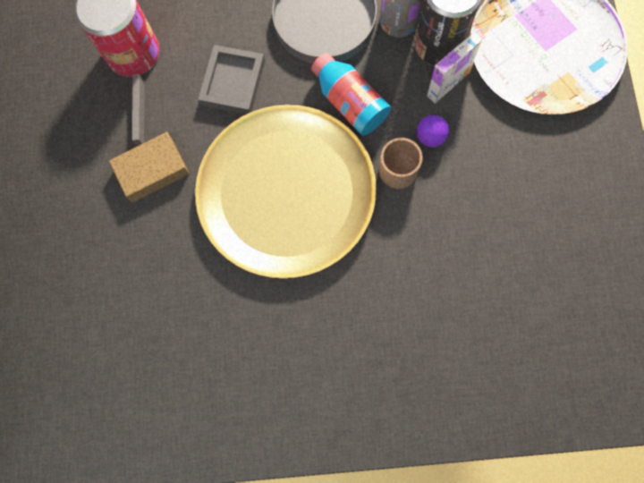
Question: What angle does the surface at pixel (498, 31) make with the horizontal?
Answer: 0°.

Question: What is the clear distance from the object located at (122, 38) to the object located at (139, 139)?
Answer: 0.7 cm.

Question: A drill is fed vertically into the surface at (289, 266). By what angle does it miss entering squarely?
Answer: 25°.

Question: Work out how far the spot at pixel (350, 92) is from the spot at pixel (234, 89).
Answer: 16.0 cm.

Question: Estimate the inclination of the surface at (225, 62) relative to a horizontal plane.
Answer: 1°.

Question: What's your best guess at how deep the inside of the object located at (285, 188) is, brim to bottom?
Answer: 1.5 cm.

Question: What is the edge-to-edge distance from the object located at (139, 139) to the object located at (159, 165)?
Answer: 1.0 cm.

